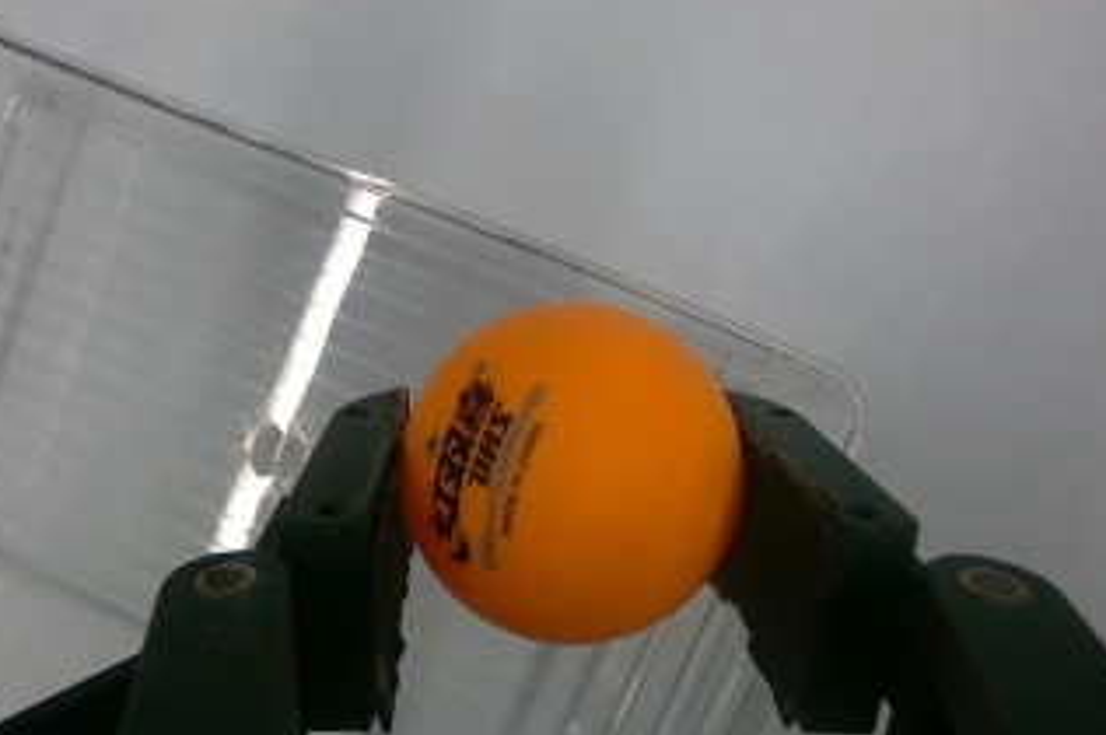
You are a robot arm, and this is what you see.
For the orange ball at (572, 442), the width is 37 mm.
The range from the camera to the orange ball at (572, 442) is 74 mm.
